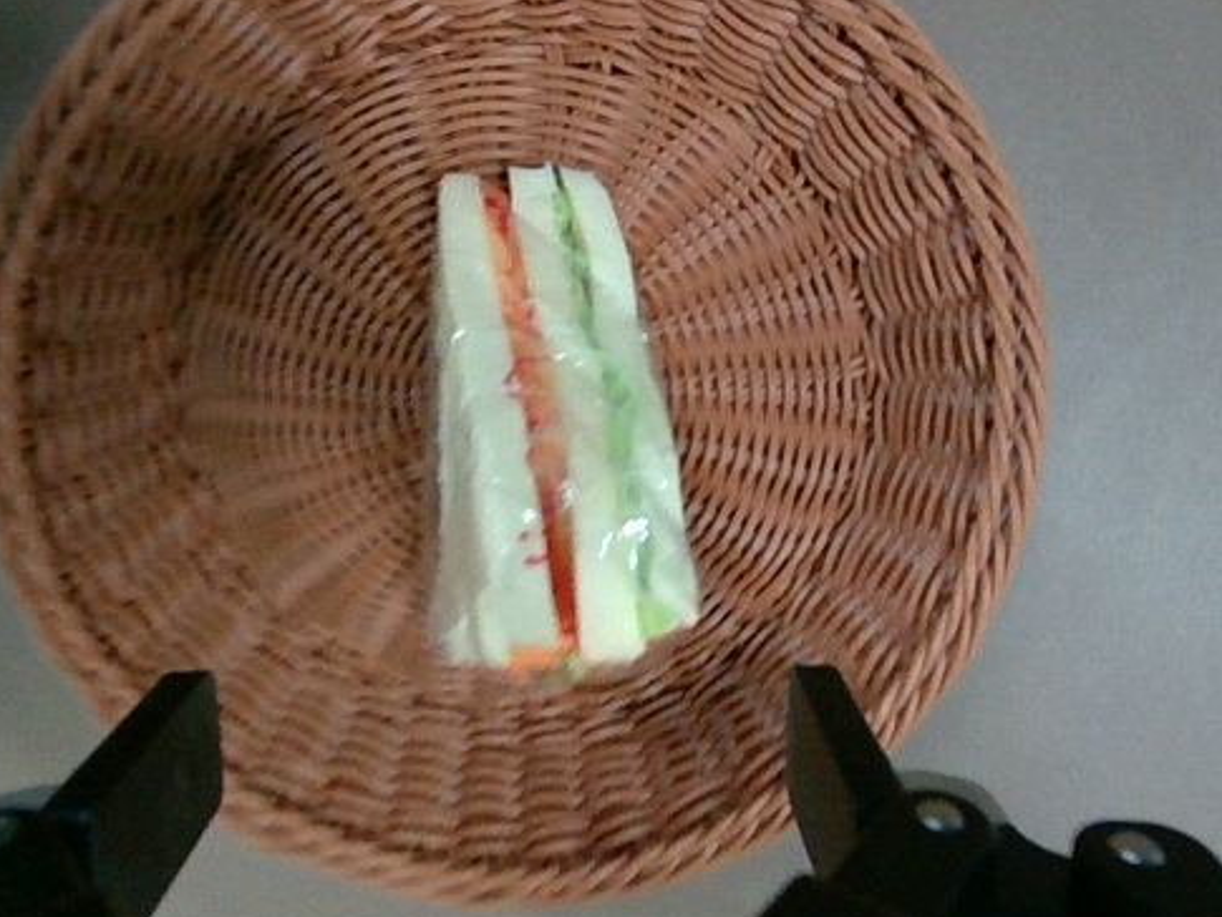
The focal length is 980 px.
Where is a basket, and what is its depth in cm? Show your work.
Location: (122, 248)
Opposite edges: (77, 678), (934, 58)
Span in the image = √((934 − 77)² + (678 − 58)²) = 1058 px
Actual span ≈ 28.8 cm
Depth = focal length × actual span ÷ span in the image = 980 × 28.8 ÷ 1058 = 26.7 cm
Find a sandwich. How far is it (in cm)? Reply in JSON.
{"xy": [548, 424], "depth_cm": 23.2}
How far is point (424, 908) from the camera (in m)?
0.342
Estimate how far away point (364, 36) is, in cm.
28.7
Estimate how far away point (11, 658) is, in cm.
33.4
